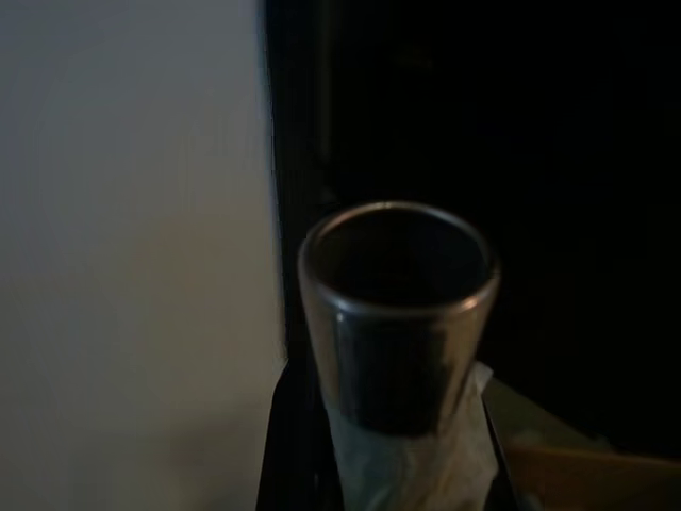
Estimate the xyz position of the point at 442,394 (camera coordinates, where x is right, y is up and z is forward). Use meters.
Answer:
(0.019, -0.025, 0.076)

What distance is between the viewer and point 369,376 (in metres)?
0.073

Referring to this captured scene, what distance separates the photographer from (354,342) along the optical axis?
0.070 m

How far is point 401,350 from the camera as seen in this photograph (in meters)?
0.069

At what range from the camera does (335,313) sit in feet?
0.226

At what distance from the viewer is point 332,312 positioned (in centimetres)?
6.9

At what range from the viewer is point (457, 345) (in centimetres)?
7.1

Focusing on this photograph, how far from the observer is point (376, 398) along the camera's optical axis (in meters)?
0.077

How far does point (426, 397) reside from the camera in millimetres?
76

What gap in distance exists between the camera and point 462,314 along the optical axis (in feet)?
0.245
